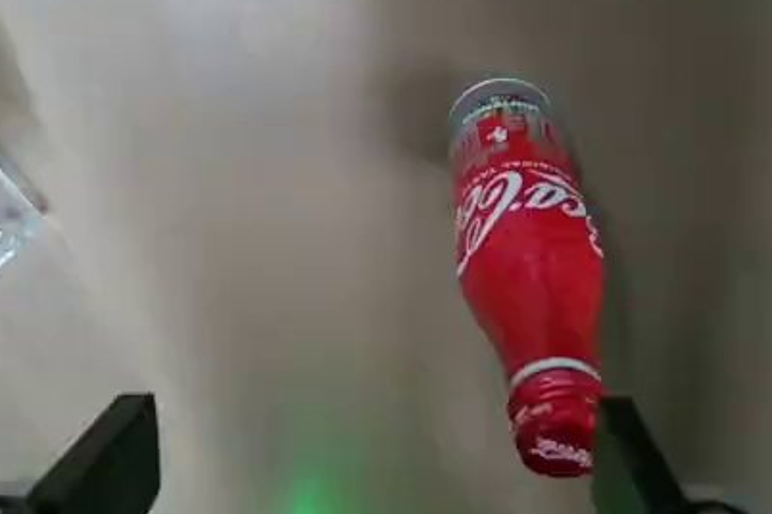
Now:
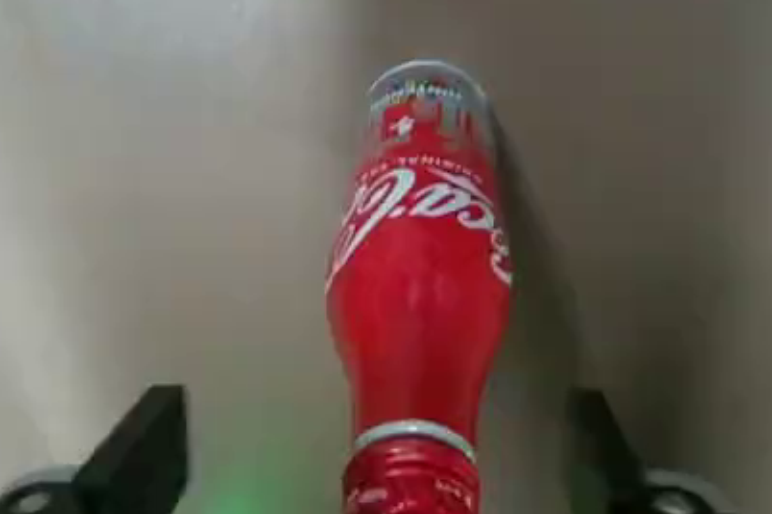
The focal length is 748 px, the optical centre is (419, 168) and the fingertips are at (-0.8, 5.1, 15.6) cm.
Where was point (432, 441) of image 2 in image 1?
[572, 370]
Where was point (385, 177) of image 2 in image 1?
[496, 179]
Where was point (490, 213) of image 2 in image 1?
[581, 204]
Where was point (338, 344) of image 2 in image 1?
[477, 312]
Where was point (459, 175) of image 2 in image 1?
[554, 174]
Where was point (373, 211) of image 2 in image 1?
[494, 207]
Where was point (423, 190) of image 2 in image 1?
[531, 188]
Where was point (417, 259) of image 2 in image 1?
[536, 242]
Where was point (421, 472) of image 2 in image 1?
[569, 392]
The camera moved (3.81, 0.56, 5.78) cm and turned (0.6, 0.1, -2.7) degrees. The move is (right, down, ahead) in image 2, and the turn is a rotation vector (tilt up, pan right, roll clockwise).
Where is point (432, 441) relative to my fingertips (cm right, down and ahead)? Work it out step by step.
In image 1: (572, 370)
Lens distortion: small
Corrected for the turn = (572, 370) rotated by (-0.6, -0.1, 2.7) degrees = (561, 385)
Parallax in x = 561 - 432 = 129 px
Pixels from centre = 561 - 419 = 142 px
Depth = (focal length * move right - pixels from centre * move ahead) / parallax = (748 * 3.81 - 142 * 5.78) / 129 = (2849.88 - 820.76) / 129 = 2029.12 / 129 = 15.7 cm
Right of the camera = (x - centre x) * depth / focal length = (432 - 419) * 15.7 / 748 = 0.3 cm
Down from the camera = (y - centre y) * depth / focal length = (441 - 168) * 15.7 / 748 = 5.7 cm
From the fingertips = (right, down, depth) - fingertips = (0.3, 5.7, 15.7) - (-0.8, 5.1, 15.6) = (1.1, 0.6, 0.1) cm
Between the fingers? yes
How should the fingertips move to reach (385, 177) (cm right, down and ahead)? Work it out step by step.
In image 1: (496, 179)
Lens distortion: small
Corrected for the turn = (496, 179) rotated by (-0.6, -0.1, 2.7) degrees = (494, 190)
Parallax in x = 494 - 385 = 109 px
Pixels from centre = 494 - 419 = 75 px
Depth = (focal length * move right - pixels from centre * move ahead) / parallax = (748 * 3.81 - 75 * 5.78) / 109 = (2849.88 - 433.5) / 109 = 2416.38 / 109 = 22.2 cm
Right of the camera = (x - centre x) * depth / focal length = (385 - 419) * 22.2 / 748 = -1.0 cm
Down from the camera = (y - centre y) * depth / focal length = (177 - 168) * 22.2 / 748 = 0.3 cm
From the fingertips = (right, down, depth) - fingertips = (-1.0, 0.3, 22.2) - (-0.8, 5.1, 15.6) = (-0.2, -4.8, 6.6) cm
Between the fingers? no
